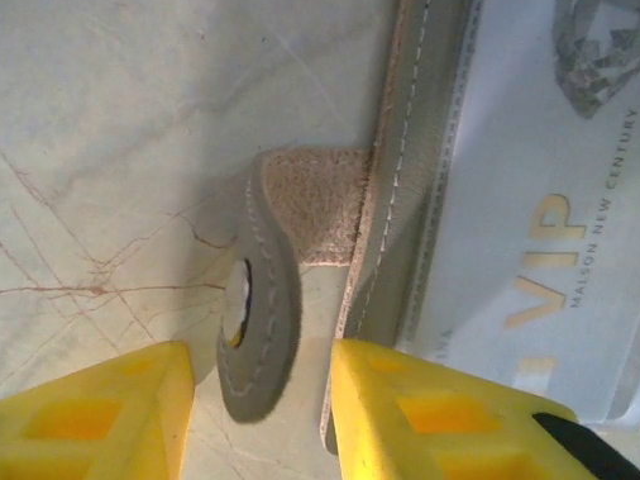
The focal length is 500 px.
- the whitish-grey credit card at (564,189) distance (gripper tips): 0.07 meters
